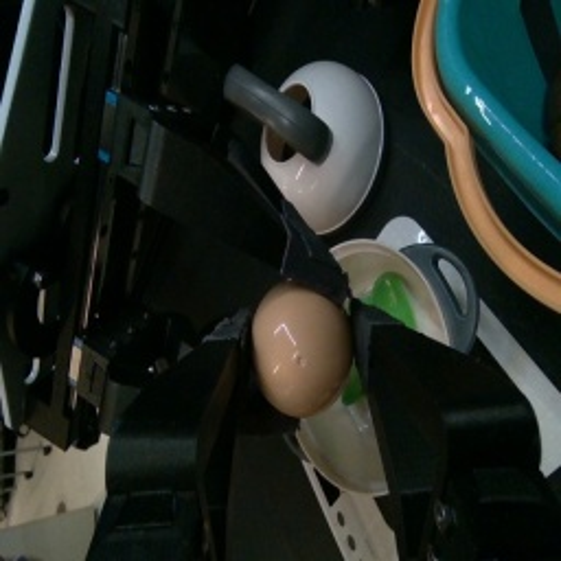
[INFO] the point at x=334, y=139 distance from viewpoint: 0.274 m
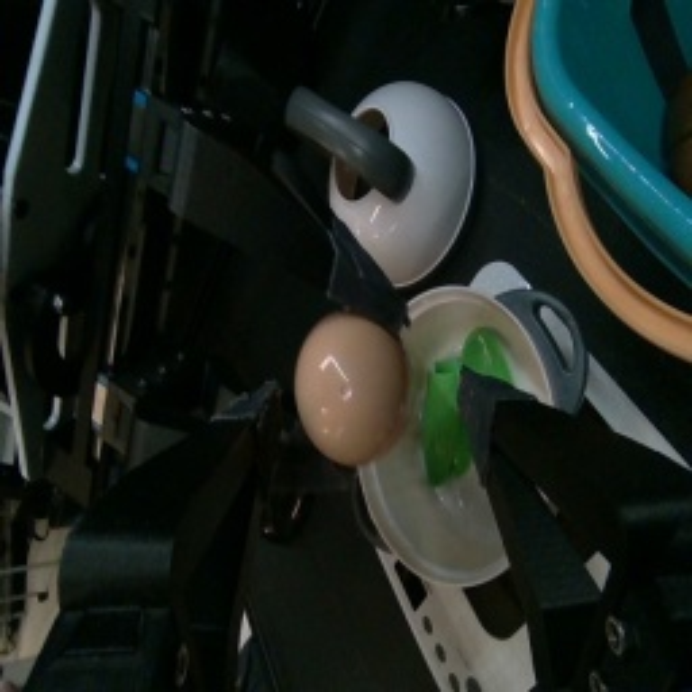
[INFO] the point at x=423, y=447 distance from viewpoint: 0.268 m
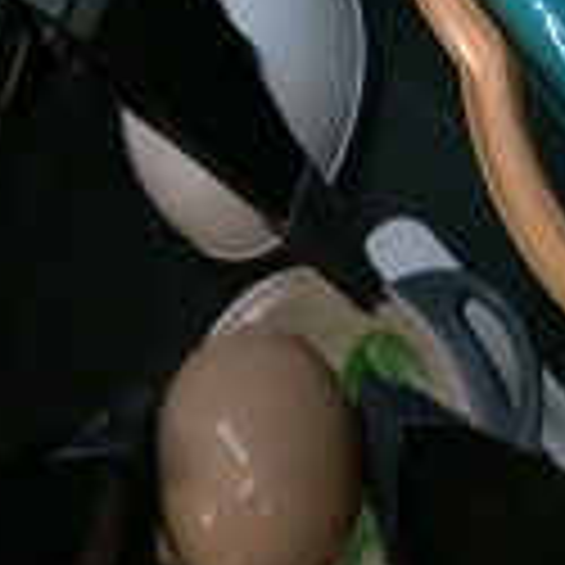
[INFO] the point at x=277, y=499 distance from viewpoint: 0.113 m
